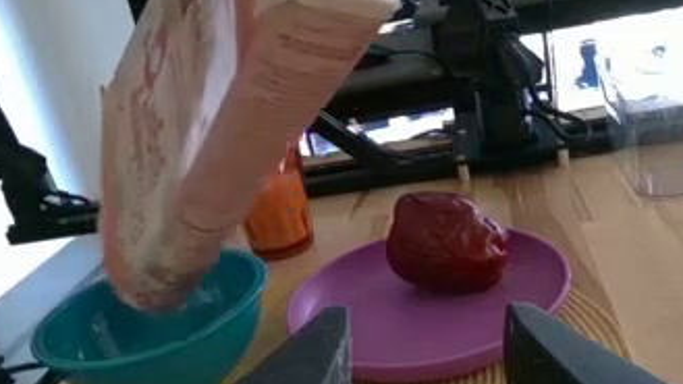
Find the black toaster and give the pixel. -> I don't see any black toaster in this image.
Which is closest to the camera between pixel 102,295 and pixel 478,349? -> Looks like pixel 478,349.
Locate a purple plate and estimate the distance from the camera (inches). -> 426,318, 18.2 in
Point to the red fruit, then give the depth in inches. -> 451,243, 18.0 in
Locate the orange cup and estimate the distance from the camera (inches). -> 281,212, 25.1 in
